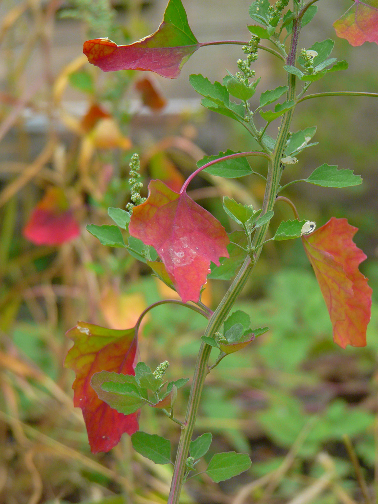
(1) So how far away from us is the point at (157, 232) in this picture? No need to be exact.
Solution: Roughly 0.29 meters.
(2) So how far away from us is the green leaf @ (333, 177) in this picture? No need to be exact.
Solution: Roughly 0.32 meters.
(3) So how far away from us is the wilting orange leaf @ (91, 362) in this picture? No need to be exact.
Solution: Roughly 0.34 meters.
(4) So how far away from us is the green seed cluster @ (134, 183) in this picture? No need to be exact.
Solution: Roughly 0.33 meters.
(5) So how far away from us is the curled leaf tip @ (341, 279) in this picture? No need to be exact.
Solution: Roughly 0.32 meters.
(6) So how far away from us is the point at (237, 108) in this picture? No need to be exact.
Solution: Roughly 0.31 meters.
